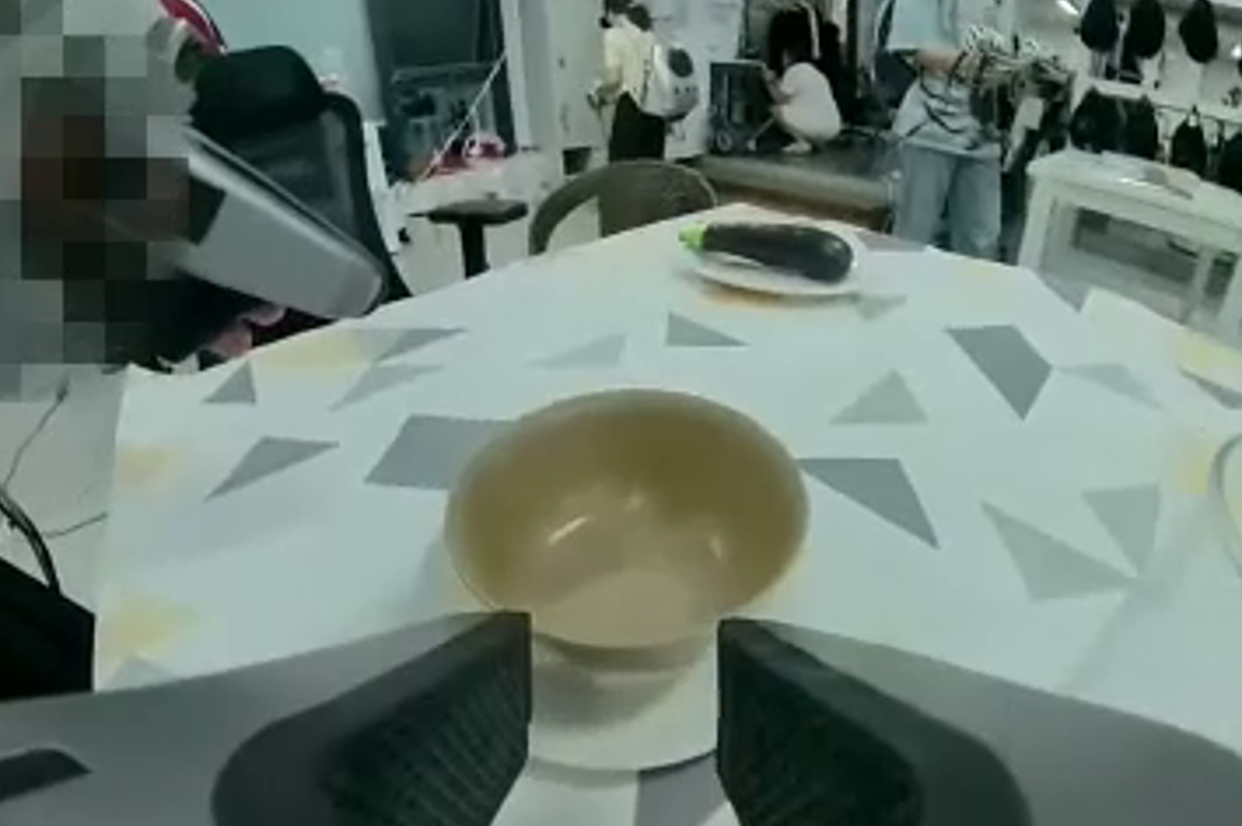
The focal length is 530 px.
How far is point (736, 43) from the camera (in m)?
4.398
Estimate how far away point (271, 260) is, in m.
0.152
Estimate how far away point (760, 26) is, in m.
4.551
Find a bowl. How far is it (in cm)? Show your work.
Location: (638, 516)
Edges: (500, 434), (749, 597)
Size in the image = √((749 − 500)² + (597 − 434)²) = 298 px
Real size ≈ 11.0 cm
Depth = focal length × real size / size in the image = 530 × 11.0 / 298 = 19.6 cm
